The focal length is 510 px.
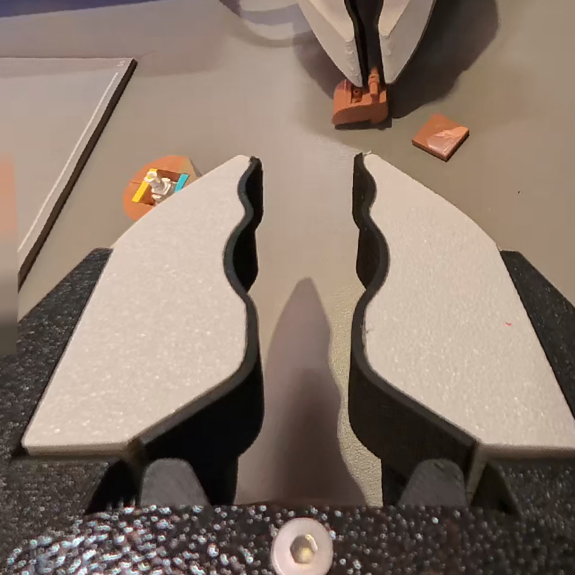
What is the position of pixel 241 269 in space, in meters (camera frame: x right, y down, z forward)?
(-0.009, -0.005, 0.103)

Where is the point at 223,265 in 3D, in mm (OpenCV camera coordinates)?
(-11, -5, 91)

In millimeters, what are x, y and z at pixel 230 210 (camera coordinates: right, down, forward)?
(-11, -17, 103)

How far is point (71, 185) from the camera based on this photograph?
0.229 m

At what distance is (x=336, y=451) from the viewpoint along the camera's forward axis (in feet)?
0.530

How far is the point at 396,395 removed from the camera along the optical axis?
71 mm

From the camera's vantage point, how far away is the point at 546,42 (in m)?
0.195

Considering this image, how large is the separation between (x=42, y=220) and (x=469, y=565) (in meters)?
0.215

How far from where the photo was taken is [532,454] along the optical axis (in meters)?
0.065

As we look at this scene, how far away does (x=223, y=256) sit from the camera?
0.304ft

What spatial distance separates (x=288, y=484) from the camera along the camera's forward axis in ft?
0.532

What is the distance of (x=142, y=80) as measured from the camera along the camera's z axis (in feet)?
0.814

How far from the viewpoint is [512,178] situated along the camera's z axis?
0.178 meters
